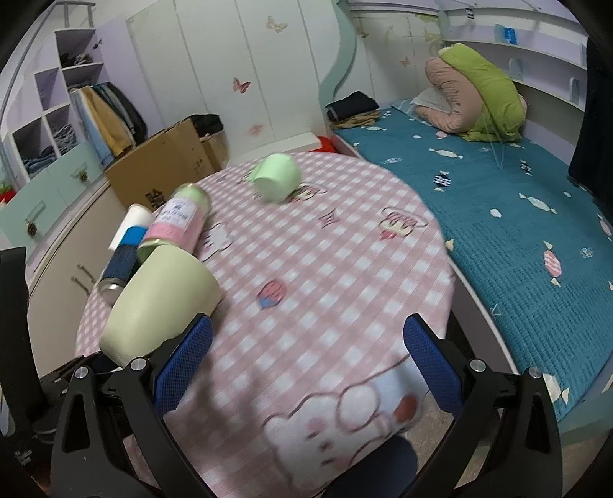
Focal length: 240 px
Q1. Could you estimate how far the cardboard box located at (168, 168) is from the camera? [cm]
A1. 89.0 centimeters

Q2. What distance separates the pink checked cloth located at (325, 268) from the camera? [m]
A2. 0.220 meters

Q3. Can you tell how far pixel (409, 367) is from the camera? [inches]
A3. 5.3 inches

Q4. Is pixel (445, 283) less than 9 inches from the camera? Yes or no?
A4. Yes

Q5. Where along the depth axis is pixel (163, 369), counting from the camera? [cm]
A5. 6.7 centimeters

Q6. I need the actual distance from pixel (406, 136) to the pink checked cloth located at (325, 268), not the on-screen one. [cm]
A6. 117.9 centimeters

